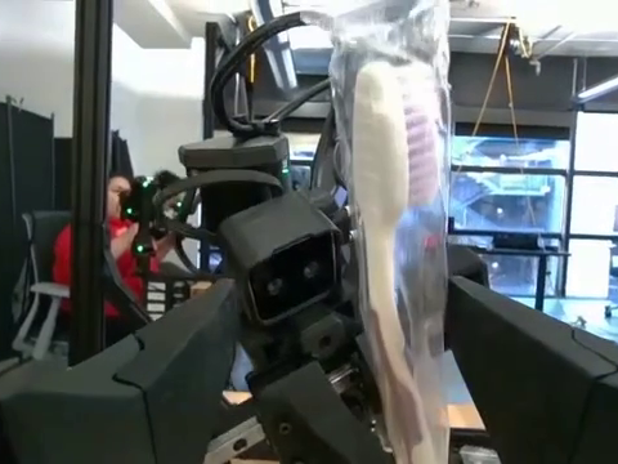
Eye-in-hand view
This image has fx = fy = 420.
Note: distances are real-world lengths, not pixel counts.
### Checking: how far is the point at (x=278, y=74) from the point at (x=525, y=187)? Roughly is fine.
Approximately 9ft

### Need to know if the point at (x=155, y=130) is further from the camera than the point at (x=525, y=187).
No

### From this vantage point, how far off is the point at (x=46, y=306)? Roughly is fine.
Approximately 6ft

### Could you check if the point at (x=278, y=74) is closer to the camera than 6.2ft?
No

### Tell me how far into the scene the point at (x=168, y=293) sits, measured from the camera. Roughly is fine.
Approximately 6ft

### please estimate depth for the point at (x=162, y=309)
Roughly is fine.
Approximately 6ft

